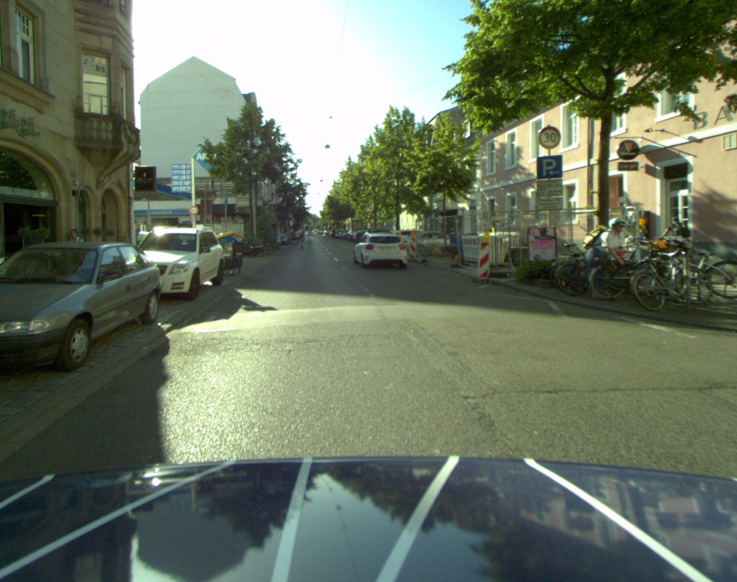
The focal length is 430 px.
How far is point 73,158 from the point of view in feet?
37.6

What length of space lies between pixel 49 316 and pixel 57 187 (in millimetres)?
9244

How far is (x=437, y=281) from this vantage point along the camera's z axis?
13.4m

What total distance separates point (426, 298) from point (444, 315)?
2009 mm

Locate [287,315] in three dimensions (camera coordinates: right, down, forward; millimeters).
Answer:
(-1669, 481, 8596)

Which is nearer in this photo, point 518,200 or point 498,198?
point 518,200

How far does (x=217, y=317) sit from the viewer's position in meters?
8.54

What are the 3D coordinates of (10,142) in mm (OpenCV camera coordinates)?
(-8388, -3419, 8703)

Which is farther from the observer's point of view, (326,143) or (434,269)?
(326,143)

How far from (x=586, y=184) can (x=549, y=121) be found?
4802 millimetres

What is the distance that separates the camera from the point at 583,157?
2066cm

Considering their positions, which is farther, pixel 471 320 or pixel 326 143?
pixel 326 143

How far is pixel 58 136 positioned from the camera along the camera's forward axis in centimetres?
1056

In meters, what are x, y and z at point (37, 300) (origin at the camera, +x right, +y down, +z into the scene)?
(-3.85, 0.13, 4.55)

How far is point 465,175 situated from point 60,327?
2088 centimetres

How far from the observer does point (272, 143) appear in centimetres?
2519

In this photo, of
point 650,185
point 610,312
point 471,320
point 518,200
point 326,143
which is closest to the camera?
point 471,320

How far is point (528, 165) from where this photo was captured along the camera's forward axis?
25497 millimetres

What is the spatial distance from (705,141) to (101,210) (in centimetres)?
1965

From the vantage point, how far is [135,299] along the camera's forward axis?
611 cm

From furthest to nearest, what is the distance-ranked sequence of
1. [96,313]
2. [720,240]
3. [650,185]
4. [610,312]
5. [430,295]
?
[650,185]
[720,240]
[430,295]
[610,312]
[96,313]

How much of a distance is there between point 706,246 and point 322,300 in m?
12.6

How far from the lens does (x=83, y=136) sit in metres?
11.6
